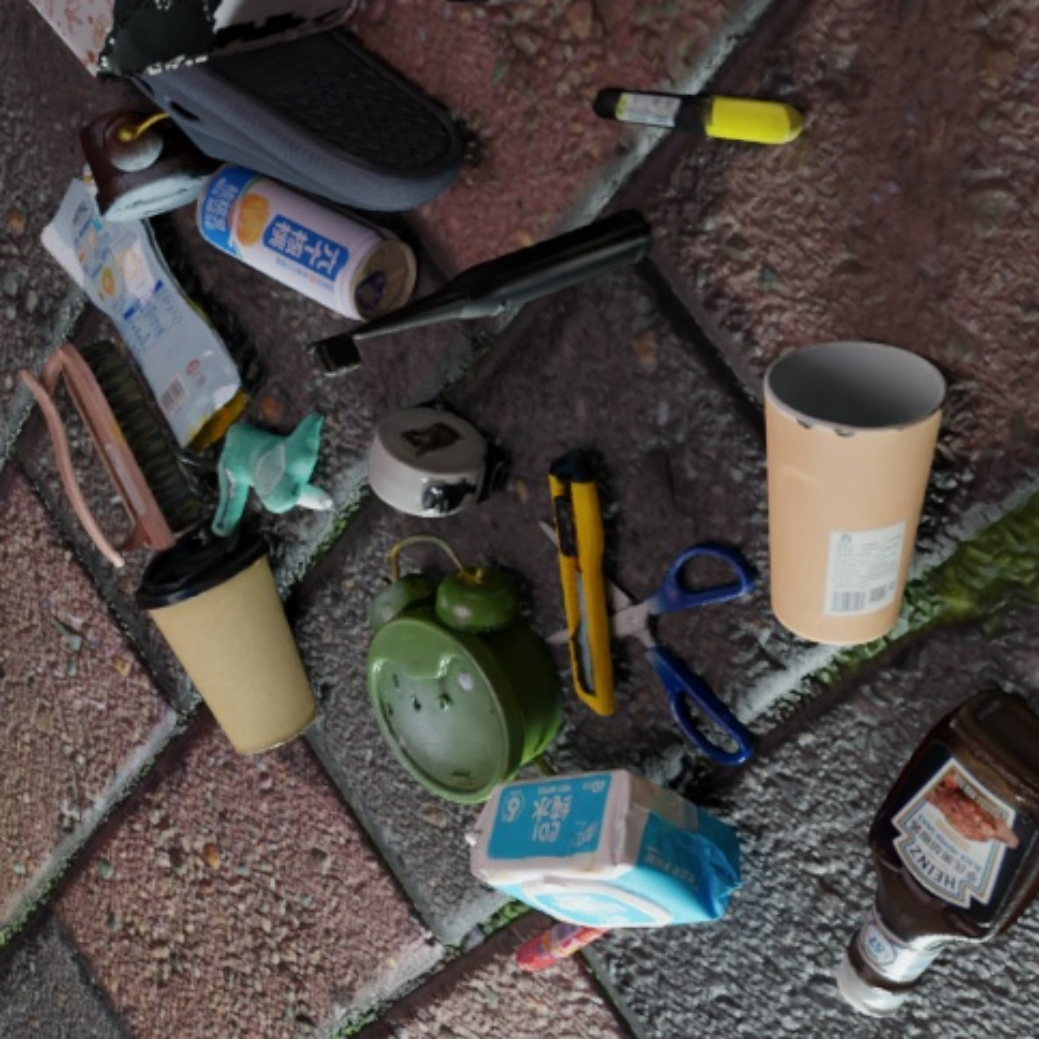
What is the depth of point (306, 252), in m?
1.092
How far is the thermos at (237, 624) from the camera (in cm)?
128.5
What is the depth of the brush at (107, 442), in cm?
127.7
